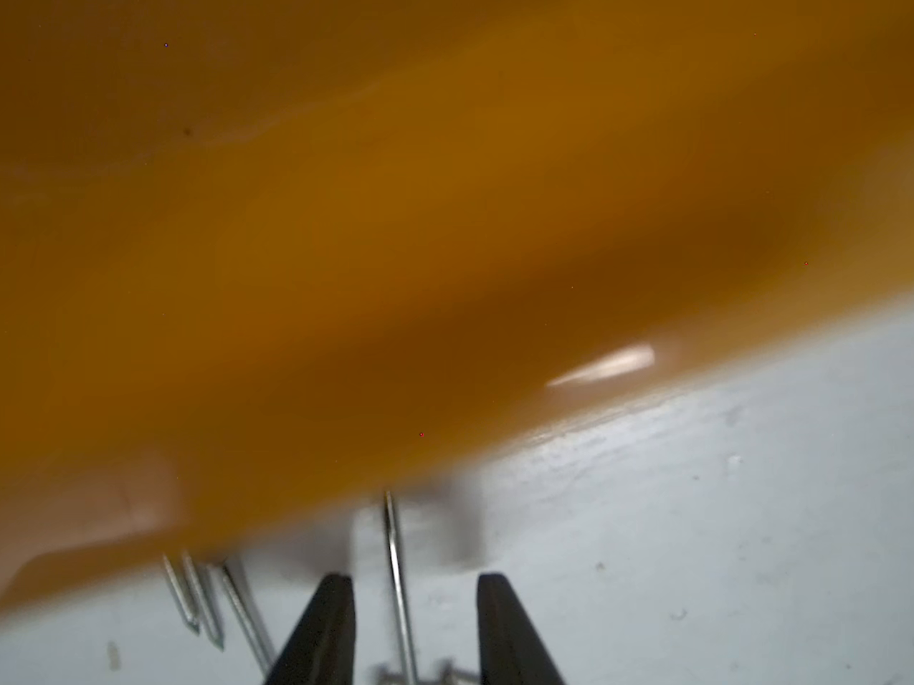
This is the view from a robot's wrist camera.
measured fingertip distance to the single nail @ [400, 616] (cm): 1.3
